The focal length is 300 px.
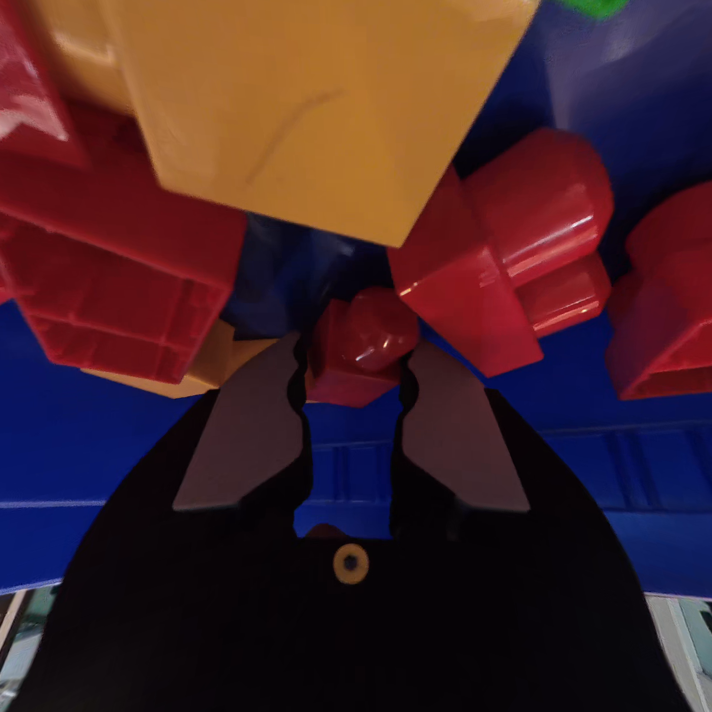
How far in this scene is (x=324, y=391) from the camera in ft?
0.414

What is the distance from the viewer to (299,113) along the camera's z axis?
0.034 meters

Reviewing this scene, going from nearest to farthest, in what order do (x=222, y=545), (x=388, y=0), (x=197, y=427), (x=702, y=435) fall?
(x=388, y=0), (x=222, y=545), (x=197, y=427), (x=702, y=435)

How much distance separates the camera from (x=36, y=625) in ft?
12.706

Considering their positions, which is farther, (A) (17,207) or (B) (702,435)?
(B) (702,435)

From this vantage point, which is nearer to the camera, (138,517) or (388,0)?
(388,0)

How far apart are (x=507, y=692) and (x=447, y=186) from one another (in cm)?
8.1

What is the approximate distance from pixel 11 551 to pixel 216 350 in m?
0.087

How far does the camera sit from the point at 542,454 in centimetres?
7.2

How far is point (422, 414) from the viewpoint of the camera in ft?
0.274

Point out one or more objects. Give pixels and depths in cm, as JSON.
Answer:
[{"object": "blue plastic bin", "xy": [115, 443], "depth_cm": 12.1}, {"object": "large orange block", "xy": [300, 115], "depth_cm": 3.4}, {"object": "small red single-stud plastic block", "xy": [358, 354], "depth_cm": 10.3}, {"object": "hollow red block", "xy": [115, 308], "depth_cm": 6.4}, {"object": "two-stud red block", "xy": [500, 285], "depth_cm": 6.0}]

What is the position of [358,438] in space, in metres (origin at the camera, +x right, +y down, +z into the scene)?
(0.001, 0.041, 0.150)

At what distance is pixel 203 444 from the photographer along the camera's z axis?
0.074m

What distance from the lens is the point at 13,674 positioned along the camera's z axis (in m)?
3.181

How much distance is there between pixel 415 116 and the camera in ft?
0.112

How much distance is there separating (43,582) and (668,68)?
0.692 feet

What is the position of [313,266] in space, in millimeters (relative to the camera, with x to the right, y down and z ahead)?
(-15, -31, 103)

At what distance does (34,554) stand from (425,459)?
0.132 m
